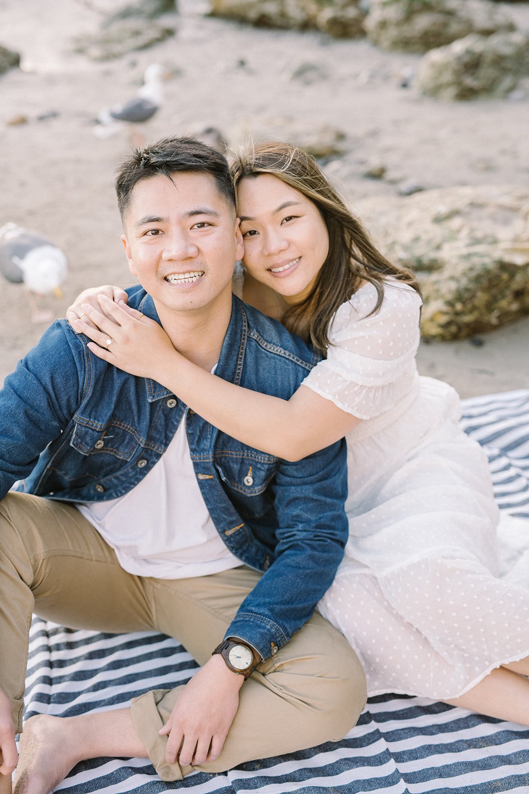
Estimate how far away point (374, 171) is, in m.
7.754
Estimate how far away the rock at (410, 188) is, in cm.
731.6
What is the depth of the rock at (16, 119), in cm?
961.7
